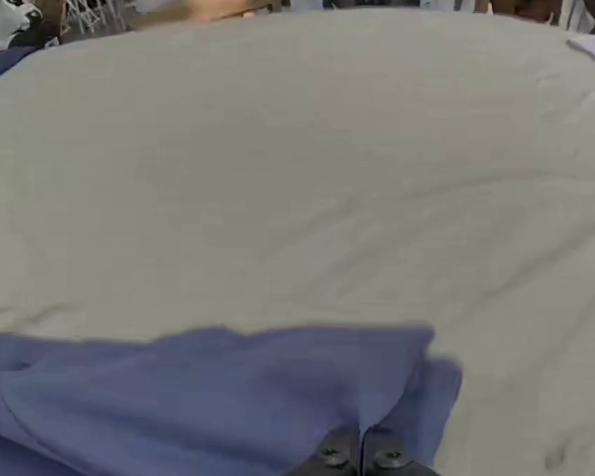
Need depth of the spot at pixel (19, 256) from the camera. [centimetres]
Approximately 36.3 cm.

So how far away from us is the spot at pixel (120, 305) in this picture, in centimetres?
Approximately 30.5 cm.

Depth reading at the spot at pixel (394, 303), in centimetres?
Approximately 27.6 cm.

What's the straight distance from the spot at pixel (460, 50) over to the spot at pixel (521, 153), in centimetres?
Approximately 33.8 cm.

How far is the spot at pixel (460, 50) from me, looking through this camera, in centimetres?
Approximately 62.1 cm.

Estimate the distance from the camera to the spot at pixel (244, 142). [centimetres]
Approximately 44.6 cm.

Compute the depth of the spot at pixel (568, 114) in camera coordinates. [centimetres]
Approximately 45.0 cm.

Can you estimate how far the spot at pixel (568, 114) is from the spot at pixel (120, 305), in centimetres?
Approximately 58.2 cm.

